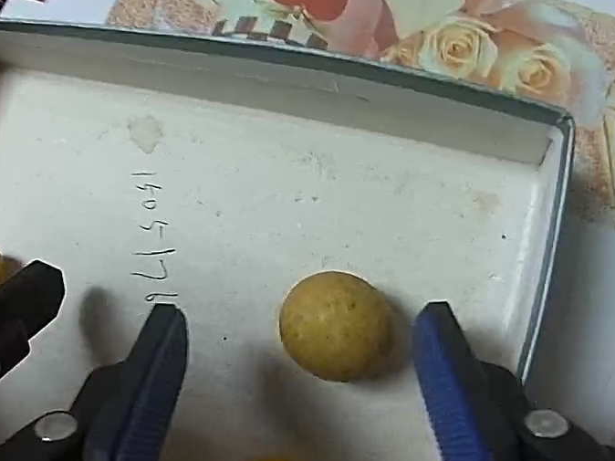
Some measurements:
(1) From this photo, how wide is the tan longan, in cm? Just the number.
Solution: 2.5
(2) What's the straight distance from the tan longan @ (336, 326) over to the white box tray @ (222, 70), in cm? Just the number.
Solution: 7.2
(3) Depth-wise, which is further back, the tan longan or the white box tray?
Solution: white box tray
